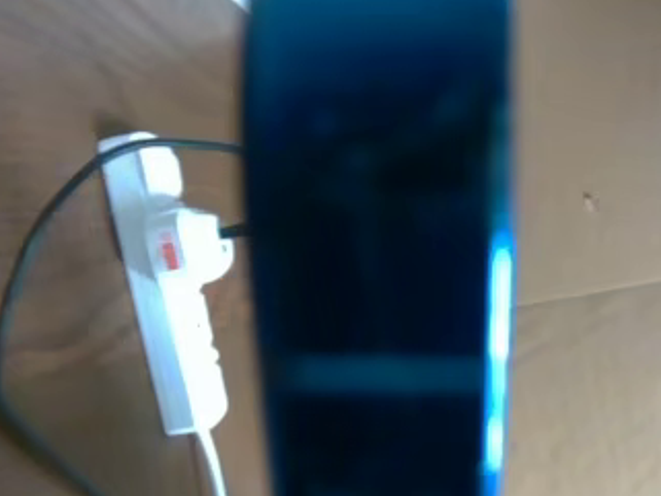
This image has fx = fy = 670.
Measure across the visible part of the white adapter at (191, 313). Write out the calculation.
Real span ~ 19.4 cm
Opposite edges: (152, 149), (218, 420)
Span in pixels = sqrt((218 - 152)**2 + (420 - 149)**2) = 279 px
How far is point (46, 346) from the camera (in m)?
0.355
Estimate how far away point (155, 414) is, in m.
0.446
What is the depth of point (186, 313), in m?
0.462
